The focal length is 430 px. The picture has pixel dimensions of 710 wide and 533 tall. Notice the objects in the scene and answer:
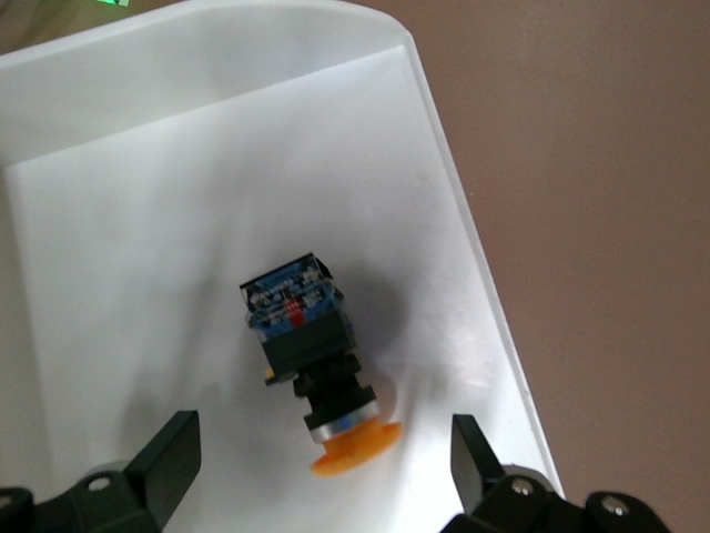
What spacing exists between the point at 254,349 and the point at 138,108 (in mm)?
125

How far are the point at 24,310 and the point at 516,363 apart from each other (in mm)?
229

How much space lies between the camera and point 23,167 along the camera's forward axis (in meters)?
0.215

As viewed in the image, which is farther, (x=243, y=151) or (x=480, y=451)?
(x=243, y=151)

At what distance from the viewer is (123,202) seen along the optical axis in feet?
0.685

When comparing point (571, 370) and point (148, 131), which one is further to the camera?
point (571, 370)

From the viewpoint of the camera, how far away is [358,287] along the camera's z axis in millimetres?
194

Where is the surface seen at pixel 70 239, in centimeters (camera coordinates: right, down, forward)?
(-14.1, -1.4, 20.8)

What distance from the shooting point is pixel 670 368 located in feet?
1.207

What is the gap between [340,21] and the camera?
7.19 inches

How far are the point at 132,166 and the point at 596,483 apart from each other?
1.377 feet

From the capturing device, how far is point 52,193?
21.2 centimetres

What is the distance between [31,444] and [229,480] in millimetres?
92

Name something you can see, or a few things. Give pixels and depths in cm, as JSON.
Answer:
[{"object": "button", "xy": [313, 353], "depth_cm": 16.4}]

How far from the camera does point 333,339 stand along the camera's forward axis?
0.164 metres

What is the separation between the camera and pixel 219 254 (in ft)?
0.661

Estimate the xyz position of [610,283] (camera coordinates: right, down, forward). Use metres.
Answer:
(0.227, 0.014, 0.383)

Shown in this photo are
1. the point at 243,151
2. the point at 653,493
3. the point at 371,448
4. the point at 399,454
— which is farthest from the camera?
the point at 653,493
